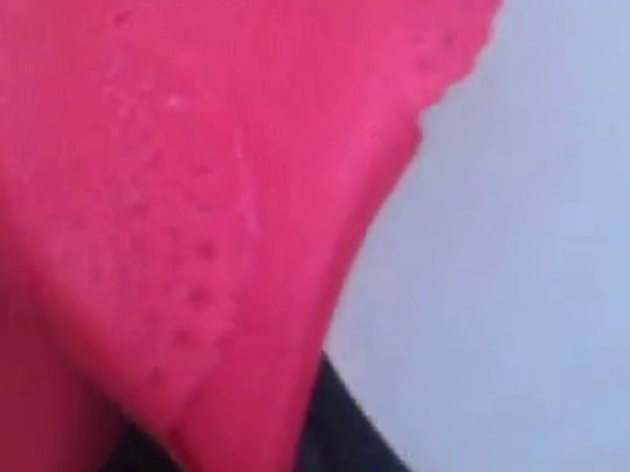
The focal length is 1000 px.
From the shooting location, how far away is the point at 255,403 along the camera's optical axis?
3.58 inches

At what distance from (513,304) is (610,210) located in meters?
0.016

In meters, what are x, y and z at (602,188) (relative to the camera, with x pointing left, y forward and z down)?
(-0.033, 0.118, -0.006)

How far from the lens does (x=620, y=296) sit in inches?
4.65

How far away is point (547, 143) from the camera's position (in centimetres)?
11.9

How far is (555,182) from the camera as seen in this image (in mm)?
120

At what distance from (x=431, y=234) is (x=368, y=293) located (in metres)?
0.011

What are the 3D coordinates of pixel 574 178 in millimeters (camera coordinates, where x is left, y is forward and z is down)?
(-30, 119, -7)

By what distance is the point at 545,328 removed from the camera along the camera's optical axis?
4.81 inches

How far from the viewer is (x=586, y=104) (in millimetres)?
117

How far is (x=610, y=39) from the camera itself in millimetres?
115

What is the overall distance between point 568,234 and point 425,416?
0.095ft

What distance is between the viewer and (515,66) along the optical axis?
12.0 centimetres

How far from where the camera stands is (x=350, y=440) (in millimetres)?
94

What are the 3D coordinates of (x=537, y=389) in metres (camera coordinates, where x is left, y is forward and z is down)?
(-0.026, 0.123, 0.018)

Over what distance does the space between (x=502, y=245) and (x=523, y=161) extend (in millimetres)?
10
